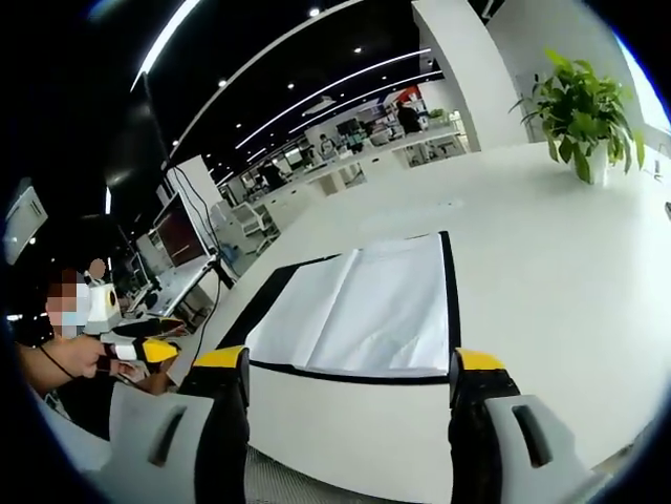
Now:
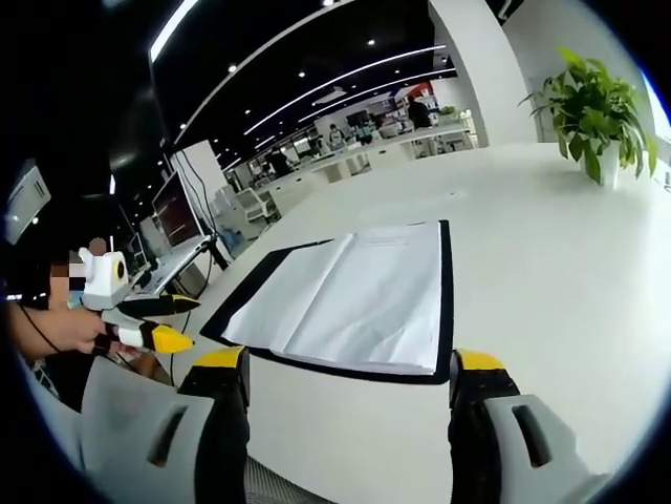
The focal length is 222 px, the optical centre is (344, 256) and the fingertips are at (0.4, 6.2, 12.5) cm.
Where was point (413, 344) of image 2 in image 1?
[428, 349]
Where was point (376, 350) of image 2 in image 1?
[395, 358]
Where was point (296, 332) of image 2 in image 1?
[316, 347]
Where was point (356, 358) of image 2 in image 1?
[378, 366]
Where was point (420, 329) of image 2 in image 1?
[433, 336]
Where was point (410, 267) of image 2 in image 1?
[417, 279]
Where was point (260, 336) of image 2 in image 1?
[280, 352]
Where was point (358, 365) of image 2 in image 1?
[379, 373]
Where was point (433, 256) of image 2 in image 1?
[437, 268]
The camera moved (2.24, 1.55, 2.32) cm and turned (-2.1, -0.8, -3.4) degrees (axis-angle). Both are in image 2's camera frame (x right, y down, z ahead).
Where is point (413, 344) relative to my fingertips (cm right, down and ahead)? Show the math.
Match in image 1: (428, 349)
Lens distortion: too large to triangulate
Depth by eye ≈ 19.6 cm
Right of the camera ≈ 6.7 cm
Down from the camera ≈ 8.5 cm
Offset = (right, down, depth) − fingertips = (6.7, 8.5, 19.6) − (0.4, 6.2, 12.5) = (6.3, 2.3, 7.1) cm
If I closed now, would that point be between the fingertips? no
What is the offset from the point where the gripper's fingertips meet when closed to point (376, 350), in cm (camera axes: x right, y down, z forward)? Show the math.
Match in image 1: (395, 358)
Lens distortion: too large to triangulate
Depth by eye ≈ 20.9 cm
Right of the camera ≈ 3.3 cm
Down from the camera ≈ 9.5 cm
Offset = (right, down, depth) − fingertips = (3.3, 9.5, 20.9) − (0.4, 6.2, 12.5) = (2.9, 3.3, 8.4) cm
If I closed now, would that point be between the fingertips? no
